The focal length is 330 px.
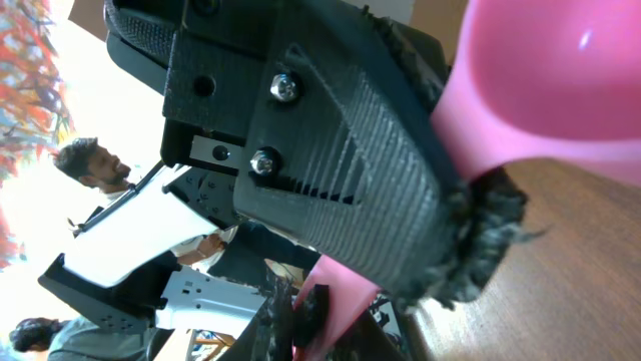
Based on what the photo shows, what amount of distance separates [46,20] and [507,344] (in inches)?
113.62

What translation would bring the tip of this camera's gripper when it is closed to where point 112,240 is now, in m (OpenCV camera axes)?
(-0.183, 0.019, 0.193)

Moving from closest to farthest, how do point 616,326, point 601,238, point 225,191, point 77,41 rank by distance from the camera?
point 225,191 → point 616,326 → point 601,238 → point 77,41

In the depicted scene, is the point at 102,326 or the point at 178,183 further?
the point at 102,326

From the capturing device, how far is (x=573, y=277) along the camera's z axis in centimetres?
35.7

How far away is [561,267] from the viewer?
0.372 metres

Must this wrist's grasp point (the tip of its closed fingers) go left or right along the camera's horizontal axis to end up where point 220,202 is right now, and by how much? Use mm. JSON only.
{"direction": "left", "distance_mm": 67}

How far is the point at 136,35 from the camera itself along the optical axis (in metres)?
0.157

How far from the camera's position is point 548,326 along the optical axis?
0.354m

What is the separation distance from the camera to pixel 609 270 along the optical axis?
33.3 centimetres

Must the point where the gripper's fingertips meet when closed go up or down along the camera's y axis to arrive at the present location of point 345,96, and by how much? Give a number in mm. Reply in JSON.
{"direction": "up", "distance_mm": 50}

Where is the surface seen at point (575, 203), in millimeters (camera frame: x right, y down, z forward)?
(315, 28, 393)

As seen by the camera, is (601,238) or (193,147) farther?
(601,238)

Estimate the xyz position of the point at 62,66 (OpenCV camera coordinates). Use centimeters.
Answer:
(-172.1, -76.4, 216.9)

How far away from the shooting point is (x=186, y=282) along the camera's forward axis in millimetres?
384

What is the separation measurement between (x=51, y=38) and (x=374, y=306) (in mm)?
2680

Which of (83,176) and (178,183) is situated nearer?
(178,183)

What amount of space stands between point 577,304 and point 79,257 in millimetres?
507

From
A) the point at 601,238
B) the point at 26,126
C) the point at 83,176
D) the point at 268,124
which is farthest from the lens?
the point at 26,126

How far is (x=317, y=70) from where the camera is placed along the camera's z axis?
0.223 ft

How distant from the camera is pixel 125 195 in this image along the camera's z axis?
27.6cm

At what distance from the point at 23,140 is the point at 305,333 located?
3.090 metres

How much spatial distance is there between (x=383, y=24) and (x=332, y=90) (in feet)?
0.114

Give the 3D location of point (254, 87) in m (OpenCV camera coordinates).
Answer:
(-0.019, -0.028, 0.099)

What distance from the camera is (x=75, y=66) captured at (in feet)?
7.121

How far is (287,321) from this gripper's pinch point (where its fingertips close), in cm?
1.9

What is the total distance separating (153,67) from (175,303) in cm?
28.4
